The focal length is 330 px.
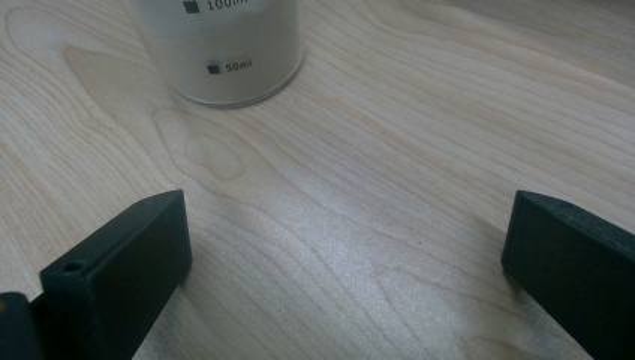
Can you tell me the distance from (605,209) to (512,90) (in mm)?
49

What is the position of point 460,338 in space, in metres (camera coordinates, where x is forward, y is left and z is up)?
(0.081, -0.036, -0.040)

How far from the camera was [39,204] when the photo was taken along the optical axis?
0.327 ft

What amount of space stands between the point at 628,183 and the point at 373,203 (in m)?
0.080

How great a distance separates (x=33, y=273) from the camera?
0.293ft

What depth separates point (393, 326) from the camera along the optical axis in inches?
3.25

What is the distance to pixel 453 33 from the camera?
0.134 meters

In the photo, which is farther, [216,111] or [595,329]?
[216,111]

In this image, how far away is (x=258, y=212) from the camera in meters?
0.097

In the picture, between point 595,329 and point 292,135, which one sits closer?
point 595,329

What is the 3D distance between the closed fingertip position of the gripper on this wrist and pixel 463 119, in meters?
0.051

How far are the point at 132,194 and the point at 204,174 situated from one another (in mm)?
23

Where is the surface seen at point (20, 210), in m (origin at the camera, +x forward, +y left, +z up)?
(0.099, 0.091, -0.009)

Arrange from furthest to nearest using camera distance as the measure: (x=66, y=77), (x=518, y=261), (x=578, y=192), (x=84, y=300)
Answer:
1. (x=66, y=77)
2. (x=578, y=192)
3. (x=518, y=261)
4. (x=84, y=300)

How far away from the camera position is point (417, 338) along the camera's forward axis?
81 millimetres

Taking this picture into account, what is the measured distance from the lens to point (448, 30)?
0.135 m

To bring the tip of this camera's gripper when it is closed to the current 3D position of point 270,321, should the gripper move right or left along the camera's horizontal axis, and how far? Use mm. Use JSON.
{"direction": "left", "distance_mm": 21}

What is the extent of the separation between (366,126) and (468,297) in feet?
0.198

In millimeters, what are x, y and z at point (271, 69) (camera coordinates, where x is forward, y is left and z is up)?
(108, 15, 36)

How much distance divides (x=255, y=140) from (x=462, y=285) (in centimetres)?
7.6

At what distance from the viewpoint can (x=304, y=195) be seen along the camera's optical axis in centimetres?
10.0

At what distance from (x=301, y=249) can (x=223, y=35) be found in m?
0.063

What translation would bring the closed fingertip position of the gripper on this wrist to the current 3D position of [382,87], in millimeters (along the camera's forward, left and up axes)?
(8, -15, 41)

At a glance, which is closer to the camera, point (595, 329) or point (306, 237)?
point (595, 329)

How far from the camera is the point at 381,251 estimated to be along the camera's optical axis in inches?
3.61

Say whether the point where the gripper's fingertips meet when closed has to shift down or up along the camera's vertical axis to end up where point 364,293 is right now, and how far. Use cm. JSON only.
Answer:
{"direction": "down", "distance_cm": 2.3}

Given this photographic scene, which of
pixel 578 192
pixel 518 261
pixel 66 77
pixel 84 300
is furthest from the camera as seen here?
pixel 66 77
